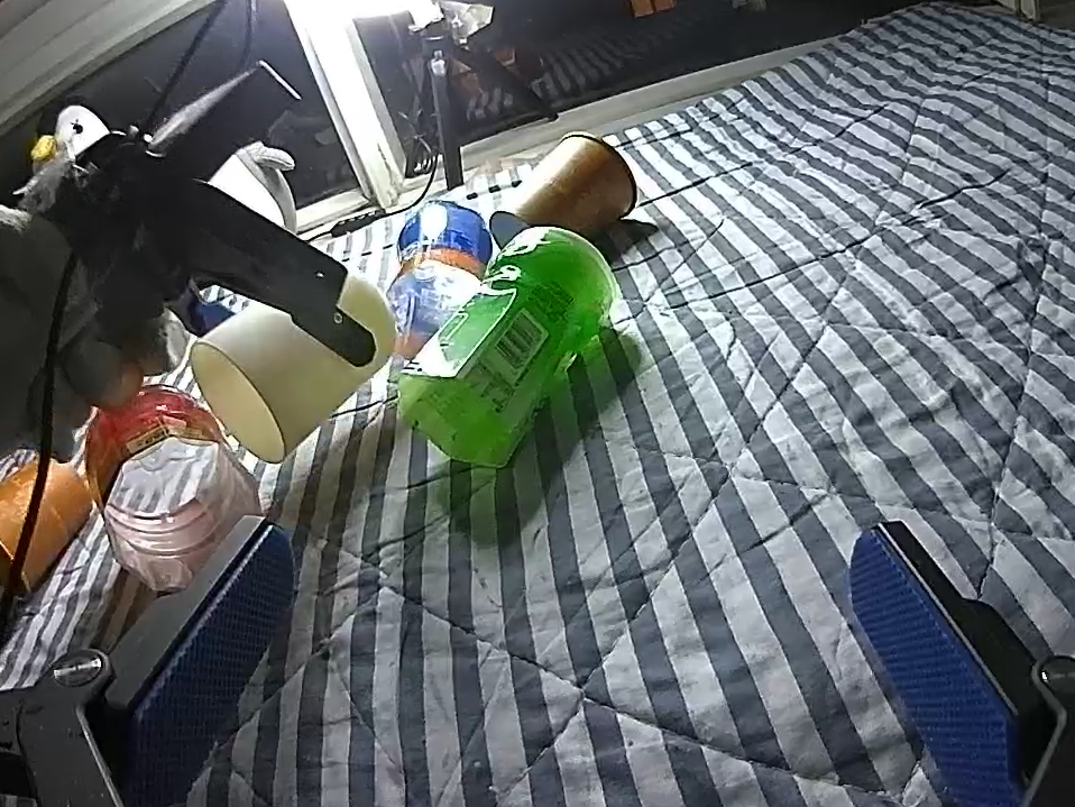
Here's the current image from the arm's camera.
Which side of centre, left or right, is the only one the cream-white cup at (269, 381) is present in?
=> left
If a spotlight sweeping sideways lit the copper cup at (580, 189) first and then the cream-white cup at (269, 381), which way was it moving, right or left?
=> left
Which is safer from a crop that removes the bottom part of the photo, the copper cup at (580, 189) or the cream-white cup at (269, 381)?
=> the copper cup
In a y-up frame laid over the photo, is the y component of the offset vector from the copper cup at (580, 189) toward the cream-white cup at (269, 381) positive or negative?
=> negative
